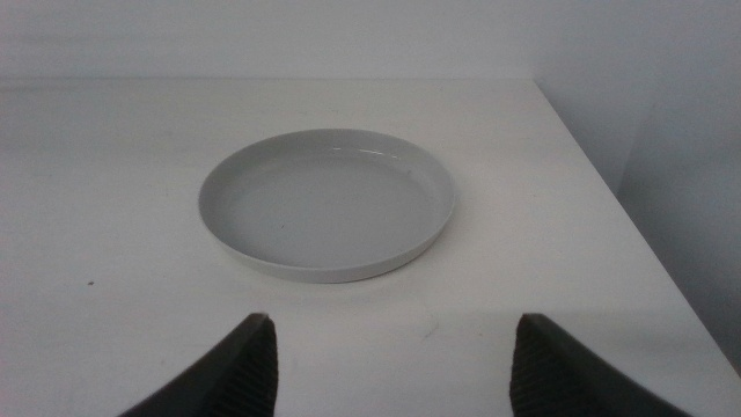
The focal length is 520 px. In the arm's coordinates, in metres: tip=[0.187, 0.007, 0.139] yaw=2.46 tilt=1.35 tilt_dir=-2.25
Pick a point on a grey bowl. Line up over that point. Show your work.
Grey bowl: pixel (328, 203)
Spot straight below the gripper: below the picture
Offset right in the picture ≈ -0.040 m
Offset up in the picture ≈ 0.262 m
Picture right, in the arm's axes = (cos(yaw), sin(yaw)) = (cos(2.46), sin(2.46)) = (-0.777, 0.630)
Picture up, in the arm's axes = (-sin(yaw), cos(yaw)) = (-0.630, -0.777)
Move = offset right * picture right + offset up * picture up = -0.040 * (-0.777, 0.630) + 0.262 * (-0.630, -0.777) = (-0.134, -0.229) m
New position = tip + move = (0.187, 0.007) + (-0.134, -0.229) = (0.053, -0.222) m
Length of the move = sqrt((-0.134)^2 + (-0.229)^2) = 0.265 m
Lined up to begin with (within 0.02 m)? 0.265 >= 0.02, so no
